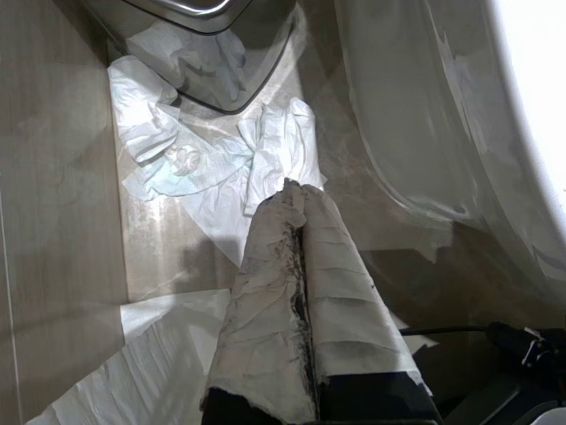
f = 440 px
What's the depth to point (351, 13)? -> ~23.2 in
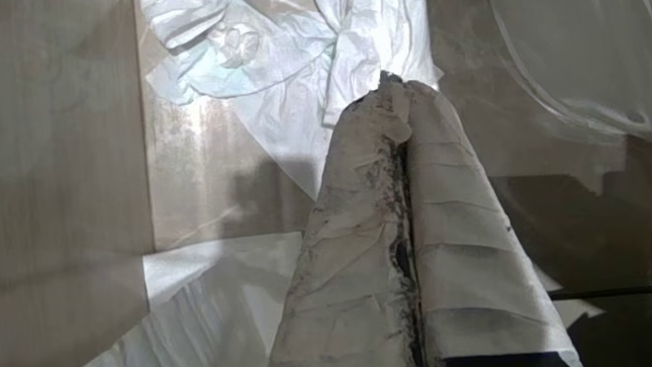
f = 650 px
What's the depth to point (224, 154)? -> ~24.1 in
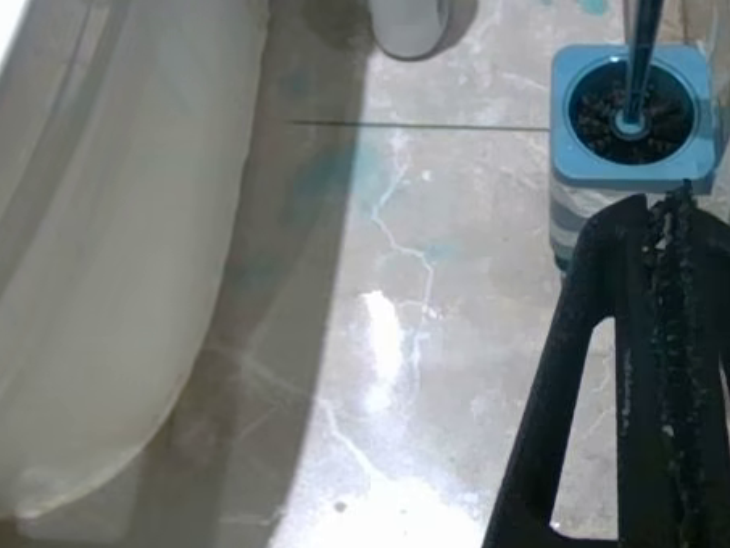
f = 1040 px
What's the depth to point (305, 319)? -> ~30.0 in
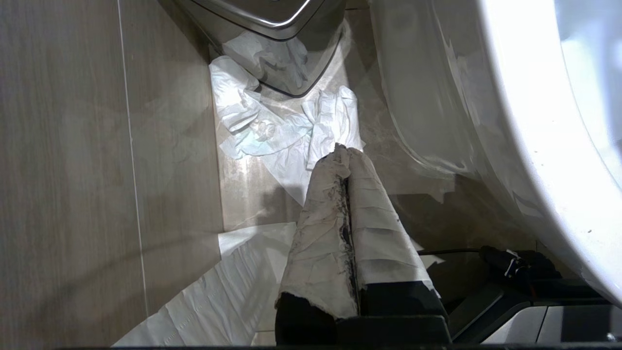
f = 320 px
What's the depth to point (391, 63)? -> ~22.6 in
